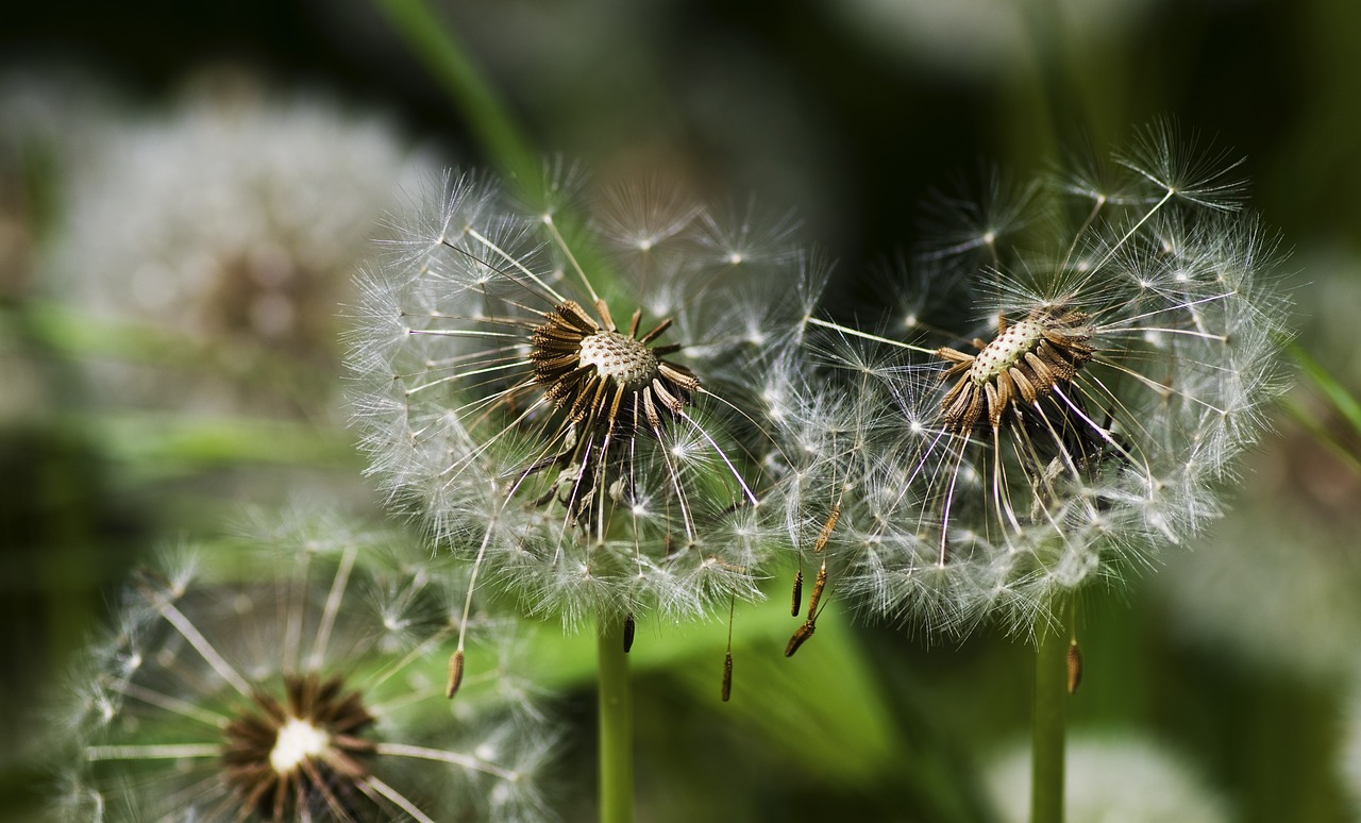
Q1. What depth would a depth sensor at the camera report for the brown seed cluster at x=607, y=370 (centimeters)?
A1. 18 cm

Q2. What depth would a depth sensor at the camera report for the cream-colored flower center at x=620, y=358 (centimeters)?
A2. 18 cm

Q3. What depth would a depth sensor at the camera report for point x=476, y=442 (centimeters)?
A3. 20 cm

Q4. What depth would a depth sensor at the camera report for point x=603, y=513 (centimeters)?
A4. 19 cm

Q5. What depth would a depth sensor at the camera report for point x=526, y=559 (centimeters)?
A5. 18 cm

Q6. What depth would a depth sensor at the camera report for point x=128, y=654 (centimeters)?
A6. 22 cm

